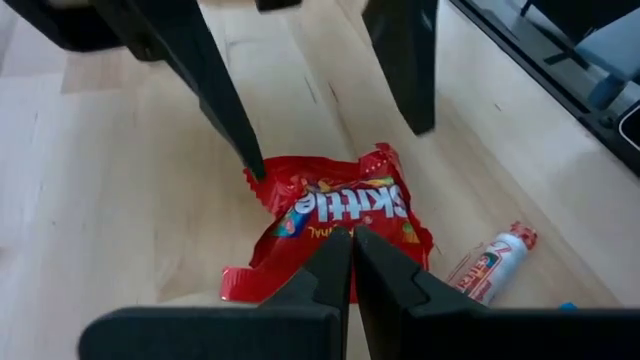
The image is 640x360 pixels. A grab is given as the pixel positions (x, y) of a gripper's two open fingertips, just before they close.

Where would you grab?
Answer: [[461, 229], [537, 299]]

